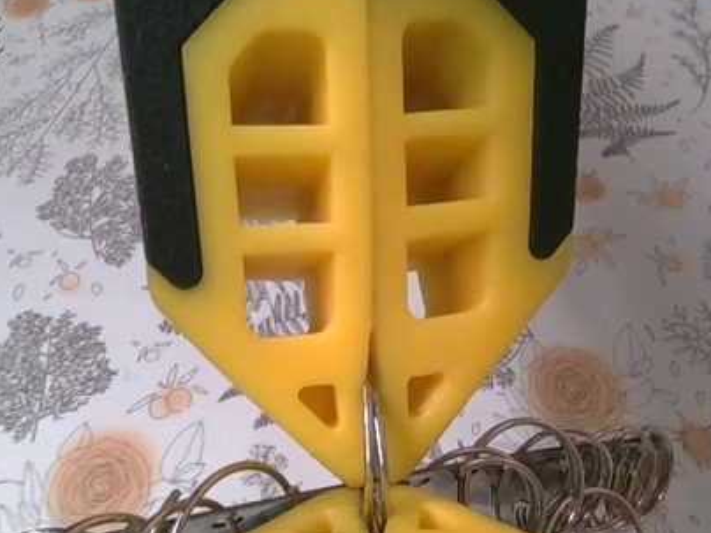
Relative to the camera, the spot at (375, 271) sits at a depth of 8.0 cm.
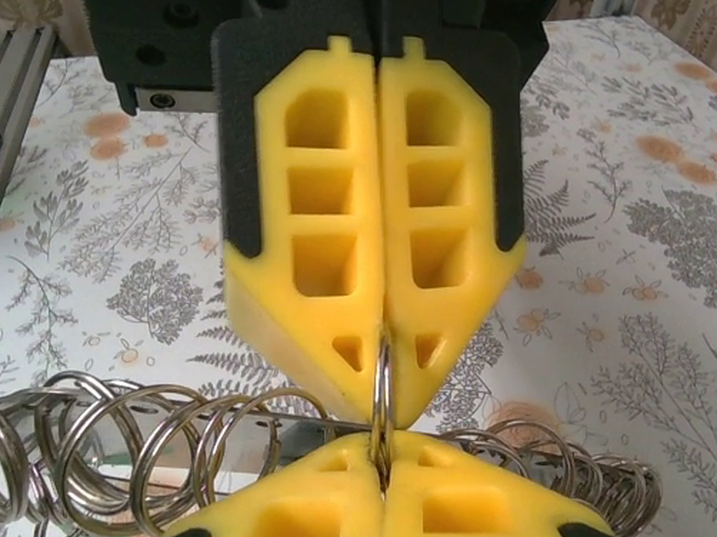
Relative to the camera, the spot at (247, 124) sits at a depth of 8.8 cm.
